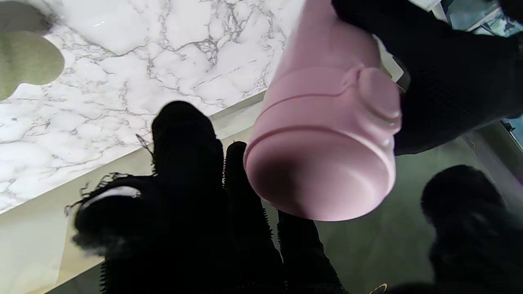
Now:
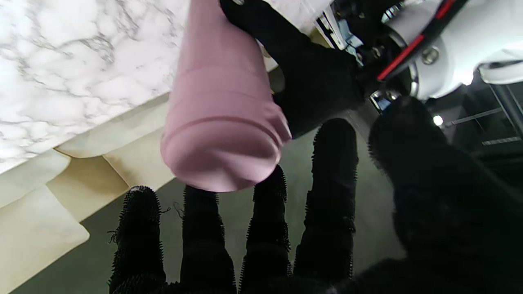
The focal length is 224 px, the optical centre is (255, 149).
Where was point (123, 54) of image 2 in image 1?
[225, 56]
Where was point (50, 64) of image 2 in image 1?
[169, 64]
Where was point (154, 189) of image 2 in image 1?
hidden
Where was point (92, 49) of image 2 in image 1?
[201, 51]
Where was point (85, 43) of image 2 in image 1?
[197, 45]
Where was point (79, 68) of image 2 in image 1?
[189, 69]
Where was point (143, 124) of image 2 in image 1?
[230, 125]
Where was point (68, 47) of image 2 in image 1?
[184, 49]
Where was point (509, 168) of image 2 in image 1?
out of view
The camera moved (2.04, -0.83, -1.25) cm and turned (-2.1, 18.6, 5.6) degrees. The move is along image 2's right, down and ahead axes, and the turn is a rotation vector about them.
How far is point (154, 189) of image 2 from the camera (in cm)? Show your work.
In image 1: hidden, so can't triangulate
Depth by eye ≈ 59.4 cm
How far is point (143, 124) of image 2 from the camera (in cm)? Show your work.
In image 1: (230, 125)
Lens distortion: small
Corrected for the turn = (230, 125) rotated by (2.1, -18.6, -5.6) degrees = (147, 120)
Shift in x = 147 − 143 = 4 px, too small to triangulate
Depth by eye ≈ 60.7 cm
